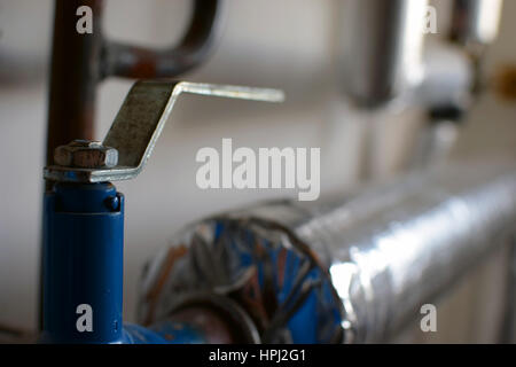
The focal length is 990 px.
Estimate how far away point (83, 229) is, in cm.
29.5
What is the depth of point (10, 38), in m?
0.407
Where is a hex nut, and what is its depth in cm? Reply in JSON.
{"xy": [86, 155], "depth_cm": 29.7}
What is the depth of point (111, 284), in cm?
30.4
